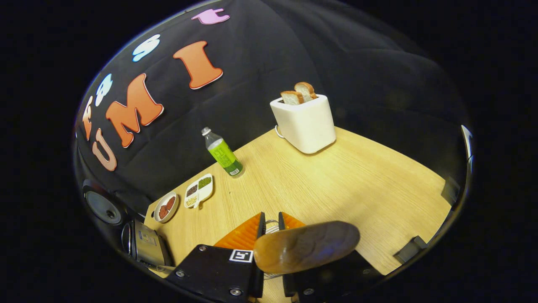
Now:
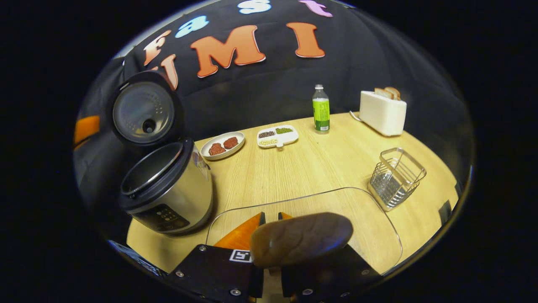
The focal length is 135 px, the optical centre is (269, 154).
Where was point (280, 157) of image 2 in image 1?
[199, 217]
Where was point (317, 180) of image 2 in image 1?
hidden
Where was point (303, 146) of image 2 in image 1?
[217, 200]
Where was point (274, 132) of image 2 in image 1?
[197, 186]
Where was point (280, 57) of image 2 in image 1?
[177, 99]
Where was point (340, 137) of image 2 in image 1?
[253, 176]
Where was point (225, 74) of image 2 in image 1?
[141, 138]
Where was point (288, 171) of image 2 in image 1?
[203, 233]
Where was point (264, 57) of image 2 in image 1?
[162, 108]
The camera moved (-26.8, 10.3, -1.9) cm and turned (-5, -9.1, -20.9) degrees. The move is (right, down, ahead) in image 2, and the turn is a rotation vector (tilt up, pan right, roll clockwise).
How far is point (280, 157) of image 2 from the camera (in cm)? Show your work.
Match in image 1: (199, 217)
Lens distortion: too large to triangulate
Depth ≈ 42.9 cm
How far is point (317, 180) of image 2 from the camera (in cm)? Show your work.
Match in image 1: hidden, so can't triangulate
Depth ≈ 30.8 cm
